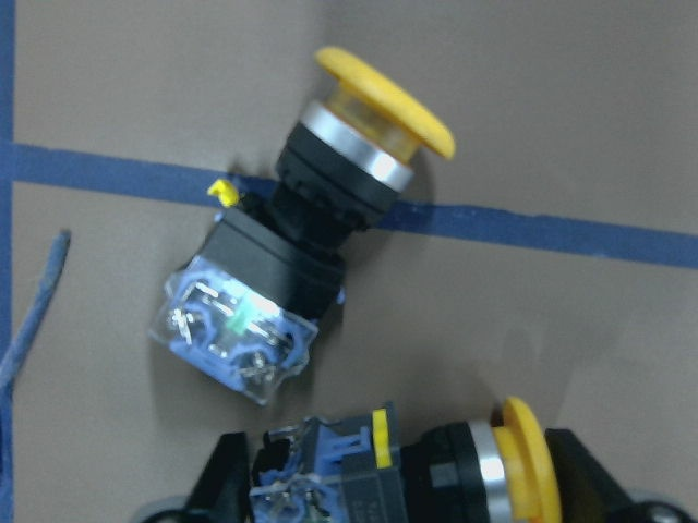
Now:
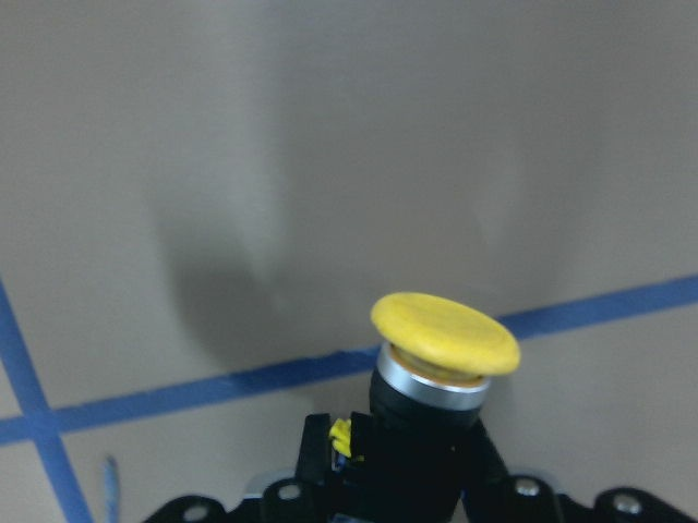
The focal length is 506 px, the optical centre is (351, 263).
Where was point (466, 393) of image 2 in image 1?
moved
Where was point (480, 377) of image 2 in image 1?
moved
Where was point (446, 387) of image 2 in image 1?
moved
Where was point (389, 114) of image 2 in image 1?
out of view
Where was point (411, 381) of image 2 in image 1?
moved
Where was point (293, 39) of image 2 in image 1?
out of view
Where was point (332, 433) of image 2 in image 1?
on the gripper
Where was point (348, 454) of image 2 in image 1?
moved
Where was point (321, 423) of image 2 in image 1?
on the gripper
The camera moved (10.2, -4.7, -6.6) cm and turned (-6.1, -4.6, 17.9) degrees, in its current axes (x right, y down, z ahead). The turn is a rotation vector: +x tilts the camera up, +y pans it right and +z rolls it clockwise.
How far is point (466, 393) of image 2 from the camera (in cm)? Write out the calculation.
Match in image 1: it moved, so can't triangulate
Estimated depth ≈ 14.2 cm
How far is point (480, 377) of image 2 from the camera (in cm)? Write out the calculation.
Match in image 1: it moved, so can't triangulate
Estimated depth ≈ 14.6 cm
